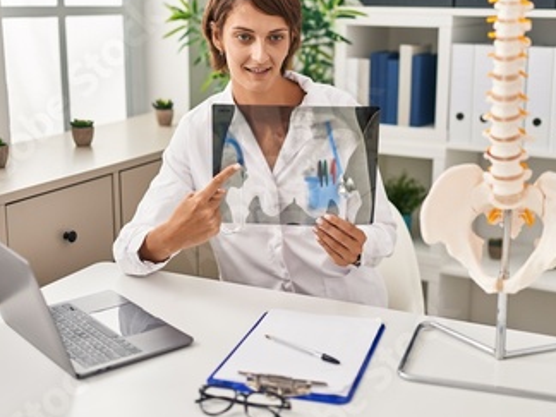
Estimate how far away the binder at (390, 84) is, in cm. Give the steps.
Endpoints: (391, 54), (389, 124)
Actual size ≈ 24.5 cm
Size in the image = sqrt((391 - 389)^2 + (124 - 54)^2) = 70 px
Focal length ≈ 780 px
Distance = focal length * actual size / size in the image = 780 * 24.5 / 70 = 273.0 cm
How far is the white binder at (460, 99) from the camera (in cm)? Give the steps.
Endpoints: (463, 44), (458, 143)
Actual size ≈ 33.0 cm
Size in the image = sqrt((463 - 458)^2 + (143 - 44)^2) = 99 px
Distance = focal length * actual size / size in the image = 780 * 33.0 / 99 = 260.0 cm
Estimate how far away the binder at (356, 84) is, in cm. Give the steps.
Endpoints: (361, 57), (360, 104)
Actual size ≈ 16.6 cm
Size in the image = sqrt((361 - 360)^2 + (104 - 57)^2) = 47 px
Distance = focal length * actual size / size in the image = 780 * 16.6 / 47 = 275.5 cm
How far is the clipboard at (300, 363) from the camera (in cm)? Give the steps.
Endpoints: (206, 382), (384, 324)
Actual size ≈ 30.1 cm
Size in the image = sqrt((384 - 206)^2 + (382 - 324)^2) = 187 px
Distance = focal length * actual size / size in the image = 780 * 30.1 / 187 = 125.6 cm
